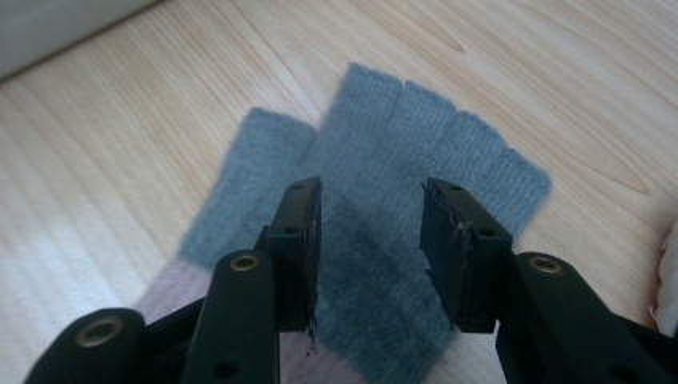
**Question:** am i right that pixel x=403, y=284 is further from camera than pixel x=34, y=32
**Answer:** no

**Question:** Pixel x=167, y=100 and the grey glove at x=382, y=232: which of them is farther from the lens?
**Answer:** pixel x=167, y=100

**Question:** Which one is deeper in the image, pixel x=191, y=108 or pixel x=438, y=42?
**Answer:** pixel x=438, y=42

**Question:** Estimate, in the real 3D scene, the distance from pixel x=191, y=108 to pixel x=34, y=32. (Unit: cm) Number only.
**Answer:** 6.5

